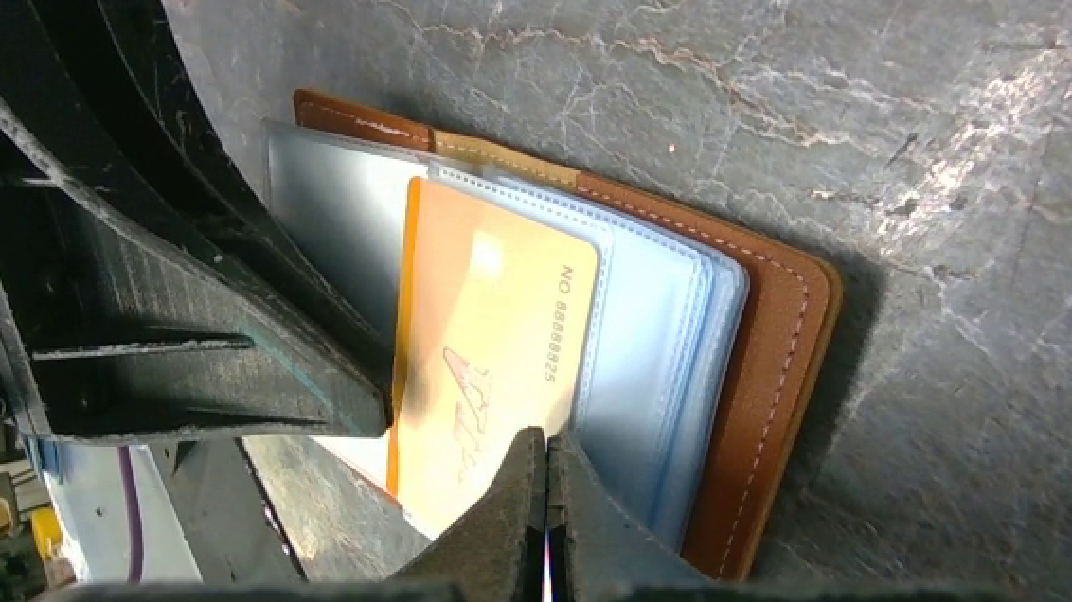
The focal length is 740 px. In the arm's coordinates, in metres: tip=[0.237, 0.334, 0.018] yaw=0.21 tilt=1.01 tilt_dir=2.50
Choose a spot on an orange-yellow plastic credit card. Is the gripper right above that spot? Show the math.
Orange-yellow plastic credit card: pixel (495, 364)
Going straight down, the gripper lands at: (582, 435)
Gap right in the image ~ -0.016 m
Gap up in the image ~ 0.015 m
Image right, in the arm's axes = (cos(yaw), sin(yaw)) = (cos(0.21), sin(0.21)) = (0.978, 0.208)
Image up, in the arm's axes = (-sin(yaw), cos(yaw)) = (-0.208, 0.978)
Move = gap right * image right + gap up * image up = -0.016 * (0.978, 0.208) + 0.015 * (-0.208, 0.978) = (-0.019, 0.011) m
Target = tip + move = (0.237, 0.334) + (-0.019, 0.011) = (0.218, 0.345) m
Length of the move = sqrt((-0.019)**2 + 0.011**2) = 0.022 m
Lined up (within 0.02 m)? 0.022 >= 0.02, so no
